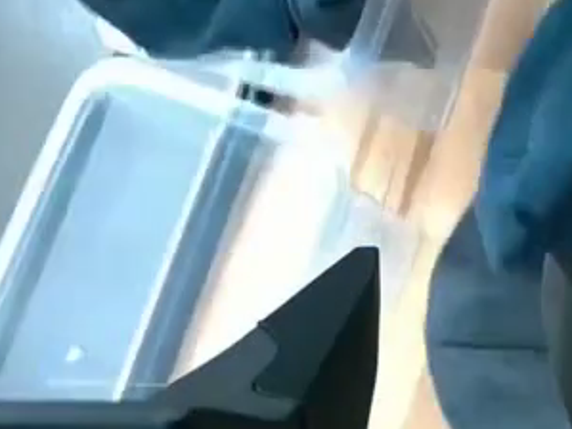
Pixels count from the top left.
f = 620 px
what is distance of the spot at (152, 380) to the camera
Roughly 480 mm.
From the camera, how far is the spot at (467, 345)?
Roughly 340 mm.
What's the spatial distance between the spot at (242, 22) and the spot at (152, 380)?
Roughly 284 mm.
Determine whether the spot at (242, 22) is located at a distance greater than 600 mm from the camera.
No.
